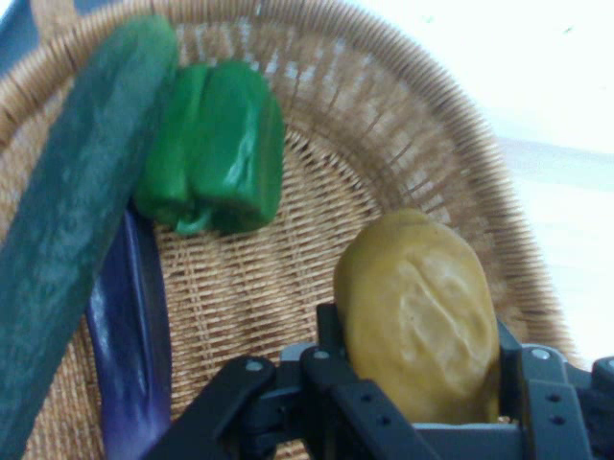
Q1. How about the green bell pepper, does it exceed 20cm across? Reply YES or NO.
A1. NO

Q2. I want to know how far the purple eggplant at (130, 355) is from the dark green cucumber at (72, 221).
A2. Looks like 8.1cm.

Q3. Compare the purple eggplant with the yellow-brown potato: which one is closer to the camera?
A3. Going with the yellow-brown potato.

